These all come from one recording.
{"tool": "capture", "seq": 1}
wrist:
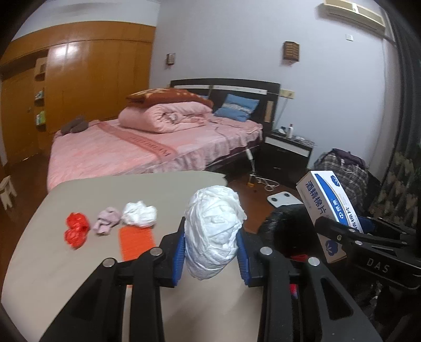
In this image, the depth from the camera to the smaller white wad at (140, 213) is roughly 28.7 cm.
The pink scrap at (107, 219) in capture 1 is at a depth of 27.1 cm.
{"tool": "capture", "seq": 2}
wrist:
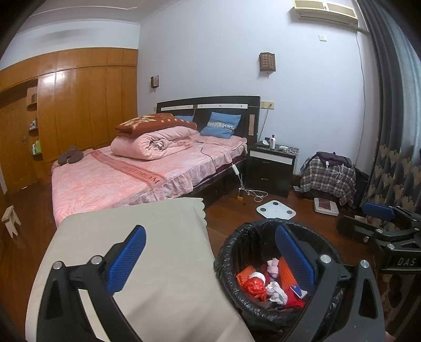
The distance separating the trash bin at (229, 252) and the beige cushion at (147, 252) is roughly 21.4 cm.
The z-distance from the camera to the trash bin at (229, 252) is 34.4 cm.
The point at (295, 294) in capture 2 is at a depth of 31.9 cm.
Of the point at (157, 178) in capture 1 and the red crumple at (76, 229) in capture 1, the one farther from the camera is the point at (157, 178) in capture 1.
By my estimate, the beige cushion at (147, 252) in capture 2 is 37.6 cm from the camera.
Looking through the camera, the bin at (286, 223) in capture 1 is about 33.2 cm away.
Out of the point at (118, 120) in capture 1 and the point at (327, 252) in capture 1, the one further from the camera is the point at (118, 120) in capture 1.
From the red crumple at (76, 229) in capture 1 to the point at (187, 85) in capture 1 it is 260.6 cm.
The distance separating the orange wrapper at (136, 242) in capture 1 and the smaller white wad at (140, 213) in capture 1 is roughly 5.7 cm.
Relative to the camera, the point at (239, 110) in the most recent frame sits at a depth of 185.6 cm.
